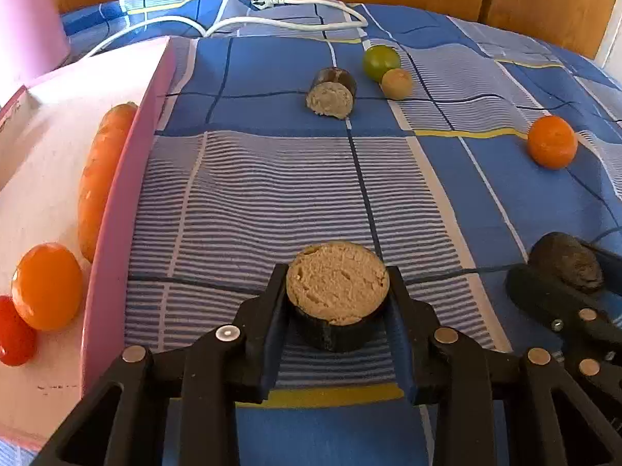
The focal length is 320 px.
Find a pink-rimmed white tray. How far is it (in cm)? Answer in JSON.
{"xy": [117, 193], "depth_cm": 11.0}
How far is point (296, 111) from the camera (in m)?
0.209
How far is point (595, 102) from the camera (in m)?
0.301
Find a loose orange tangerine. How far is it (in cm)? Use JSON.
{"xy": [552, 142], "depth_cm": 17.9}
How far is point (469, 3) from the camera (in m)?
0.431
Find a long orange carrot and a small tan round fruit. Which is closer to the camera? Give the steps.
Long orange carrot: at (102, 172), depth: about 12.2 cm
Small tan round fruit: at (396, 84), depth: about 22.4 cm
Comparison: 12.2 < 22.4
Closer: long orange carrot
